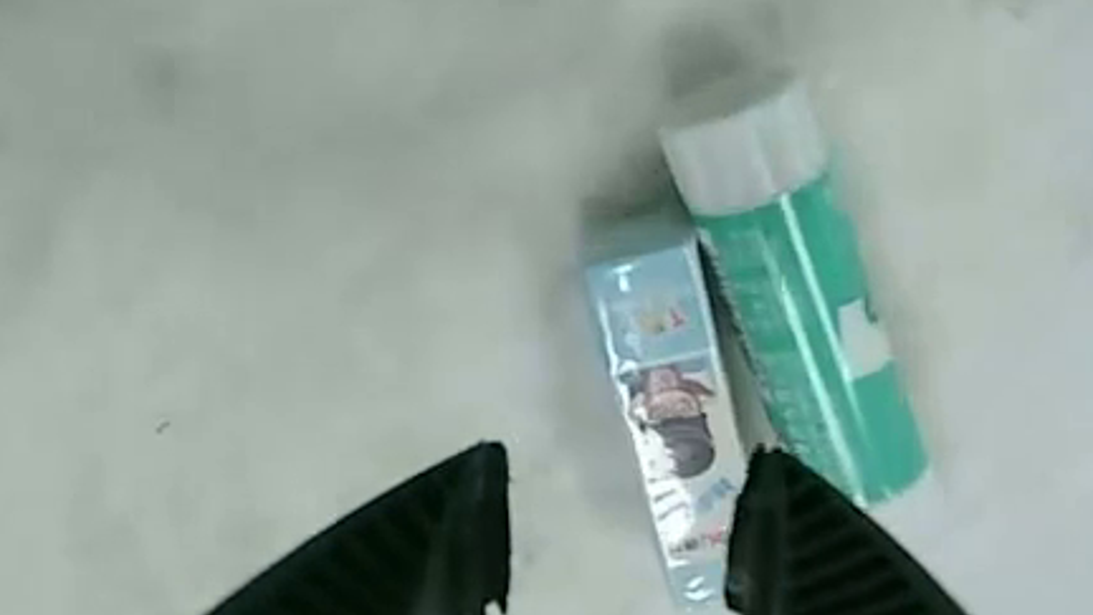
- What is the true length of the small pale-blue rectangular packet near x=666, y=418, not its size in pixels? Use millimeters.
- 59 millimeters
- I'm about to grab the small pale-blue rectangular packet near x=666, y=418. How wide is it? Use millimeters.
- 16 millimeters
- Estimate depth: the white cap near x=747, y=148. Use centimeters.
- 14.8 centimeters
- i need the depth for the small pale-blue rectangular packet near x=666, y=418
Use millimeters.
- 162 millimeters
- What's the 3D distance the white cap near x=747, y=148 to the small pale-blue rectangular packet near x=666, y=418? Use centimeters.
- 4.0 centimeters
